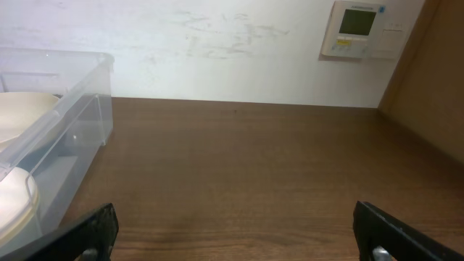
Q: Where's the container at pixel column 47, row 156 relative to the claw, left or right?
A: left
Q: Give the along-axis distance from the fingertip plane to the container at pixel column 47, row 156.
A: 0.122 m
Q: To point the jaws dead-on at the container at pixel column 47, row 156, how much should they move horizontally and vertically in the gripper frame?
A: 0.178 m to the left, 0.047 m down
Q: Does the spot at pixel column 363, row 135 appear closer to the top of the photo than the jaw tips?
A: yes
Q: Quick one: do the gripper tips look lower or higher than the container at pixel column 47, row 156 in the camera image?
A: lower
